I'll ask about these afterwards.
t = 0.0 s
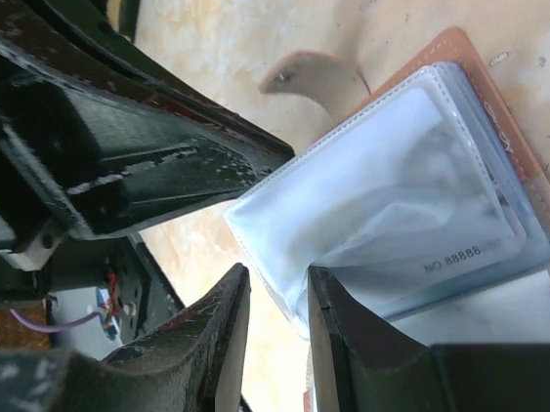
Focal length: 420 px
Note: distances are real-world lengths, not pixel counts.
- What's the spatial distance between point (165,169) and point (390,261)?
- roughly 8.6 cm
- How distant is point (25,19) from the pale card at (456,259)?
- roughly 14.4 cm
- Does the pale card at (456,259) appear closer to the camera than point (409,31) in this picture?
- yes
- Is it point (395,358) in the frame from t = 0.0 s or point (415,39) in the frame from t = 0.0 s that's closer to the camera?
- point (395,358) in the frame from t = 0.0 s
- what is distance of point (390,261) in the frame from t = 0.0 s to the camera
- roughly 13.2 cm
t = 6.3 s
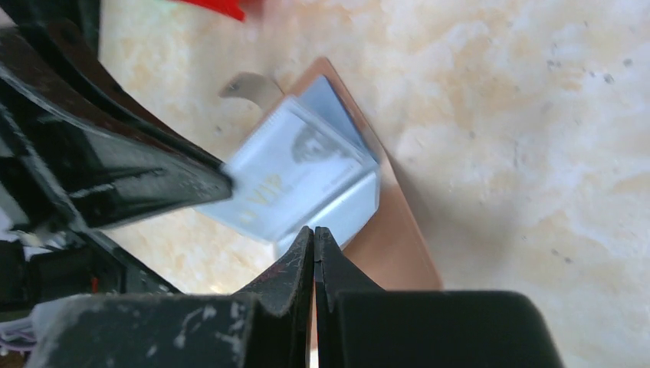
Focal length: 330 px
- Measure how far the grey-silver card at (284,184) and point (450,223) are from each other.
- roughly 9.2 cm
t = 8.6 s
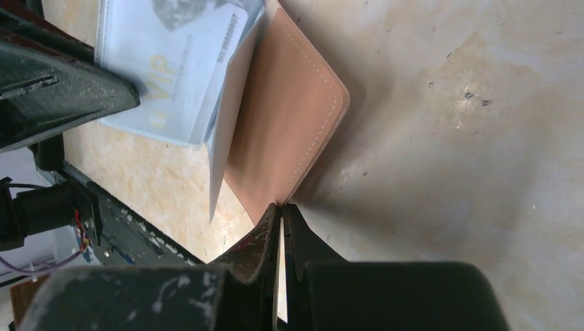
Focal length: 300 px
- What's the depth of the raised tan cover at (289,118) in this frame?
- roughly 13.4 cm
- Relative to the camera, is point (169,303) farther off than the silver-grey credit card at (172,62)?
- no
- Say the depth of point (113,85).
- roughly 14.0 cm
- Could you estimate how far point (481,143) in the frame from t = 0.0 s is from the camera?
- roughly 11.8 cm
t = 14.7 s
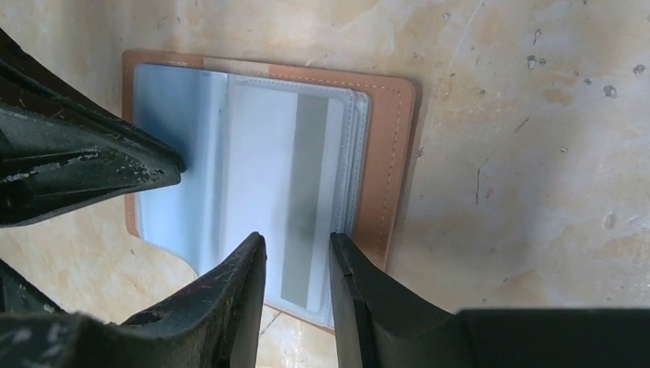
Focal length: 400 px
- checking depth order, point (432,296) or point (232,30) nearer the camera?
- point (432,296)
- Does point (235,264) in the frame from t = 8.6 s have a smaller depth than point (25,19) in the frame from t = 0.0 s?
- yes
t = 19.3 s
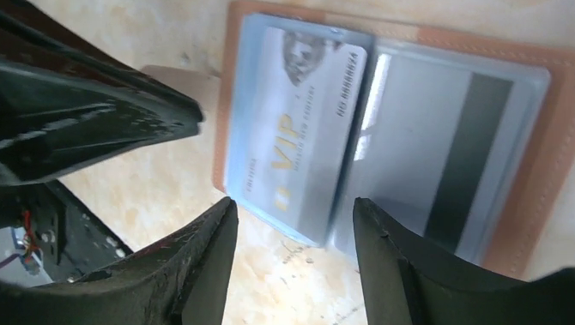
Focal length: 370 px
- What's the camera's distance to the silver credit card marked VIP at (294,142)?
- roughly 16.6 cm
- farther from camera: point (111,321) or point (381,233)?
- point (381,233)
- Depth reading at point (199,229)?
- roughly 10.8 cm
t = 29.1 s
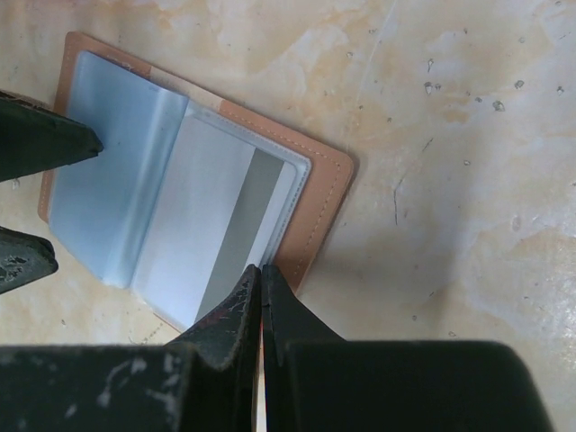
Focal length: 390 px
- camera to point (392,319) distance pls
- roughly 13.9 cm
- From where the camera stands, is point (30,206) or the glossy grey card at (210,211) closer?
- the glossy grey card at (210,211)
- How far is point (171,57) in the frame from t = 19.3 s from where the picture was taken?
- roughly 23.2 cm
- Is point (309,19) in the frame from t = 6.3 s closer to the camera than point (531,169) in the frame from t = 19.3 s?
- no
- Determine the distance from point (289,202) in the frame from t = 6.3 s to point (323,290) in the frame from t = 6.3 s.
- roughly 12.1 cm
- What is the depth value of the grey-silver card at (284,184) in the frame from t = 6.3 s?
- roughly 18.9 cm
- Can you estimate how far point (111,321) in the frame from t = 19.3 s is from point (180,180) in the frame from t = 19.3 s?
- roughly 20.1 cm
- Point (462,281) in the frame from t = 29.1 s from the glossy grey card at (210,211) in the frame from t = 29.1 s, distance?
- roughly 9.8 cm
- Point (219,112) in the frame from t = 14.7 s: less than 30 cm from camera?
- yes
